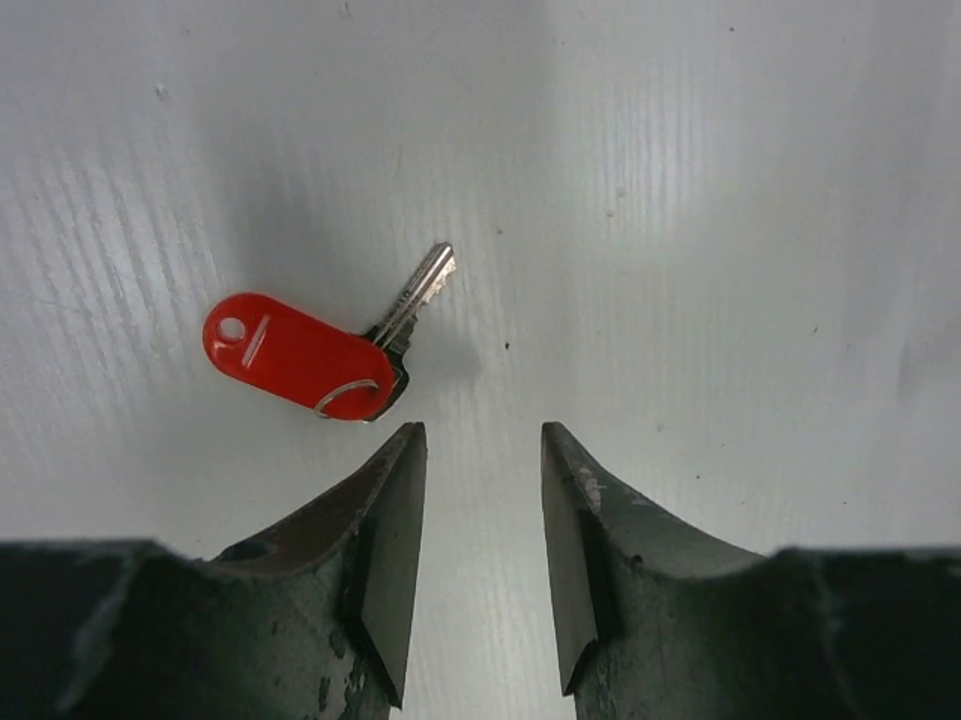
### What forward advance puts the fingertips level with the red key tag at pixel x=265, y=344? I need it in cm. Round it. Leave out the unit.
1

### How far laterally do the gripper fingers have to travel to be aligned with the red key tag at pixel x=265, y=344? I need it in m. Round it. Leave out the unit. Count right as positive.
-0.05

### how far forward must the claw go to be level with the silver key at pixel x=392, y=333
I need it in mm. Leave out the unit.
24

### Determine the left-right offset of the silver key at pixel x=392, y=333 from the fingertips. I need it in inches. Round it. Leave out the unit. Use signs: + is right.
-1

